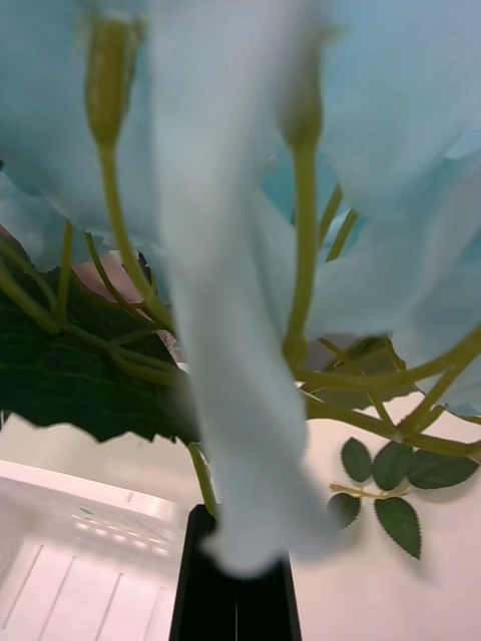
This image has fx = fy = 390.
The spot at (56, 527) and the spot at (147, 515) differ in depth, and the closer of them is the spot at (147, 515).
The spot at (34, 453) and the spot at (425, 544) differ in depth, and the closer of them is the spot at (425, 544).
The spot at (61, 484) and the spot at (351, 461) differ in depth, and the closer of them is the spot at (61, 484).
In camera coordinates, the spot at (346, 469) has a depth of 377 mm.
